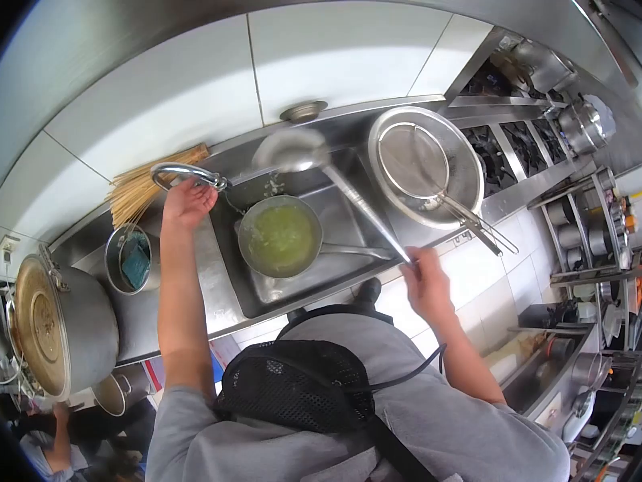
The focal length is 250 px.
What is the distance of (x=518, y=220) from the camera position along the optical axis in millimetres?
1576

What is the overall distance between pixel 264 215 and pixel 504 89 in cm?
131.5

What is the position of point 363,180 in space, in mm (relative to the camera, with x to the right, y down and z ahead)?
(127, -183, 734)

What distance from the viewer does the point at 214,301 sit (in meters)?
0.581

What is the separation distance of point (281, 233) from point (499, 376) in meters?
1.429

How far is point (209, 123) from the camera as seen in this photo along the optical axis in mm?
470

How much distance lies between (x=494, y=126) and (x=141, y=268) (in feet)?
4.709

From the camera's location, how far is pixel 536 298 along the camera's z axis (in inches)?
59.38

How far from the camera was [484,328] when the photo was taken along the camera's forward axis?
142.4cm

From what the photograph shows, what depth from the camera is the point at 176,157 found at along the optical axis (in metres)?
0.446

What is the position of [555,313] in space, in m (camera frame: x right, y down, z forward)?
(1.587, 0.517, 1.064)

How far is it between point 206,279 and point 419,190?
608 mm

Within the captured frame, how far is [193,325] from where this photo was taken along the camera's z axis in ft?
1.123

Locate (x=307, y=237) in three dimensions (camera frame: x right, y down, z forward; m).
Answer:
(-0.046, -0.011, 0.862)

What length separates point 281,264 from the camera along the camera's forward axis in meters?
0.861

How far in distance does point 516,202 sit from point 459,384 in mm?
853

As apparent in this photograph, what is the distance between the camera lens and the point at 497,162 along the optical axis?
833mm

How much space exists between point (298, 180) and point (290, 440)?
2.725 ft
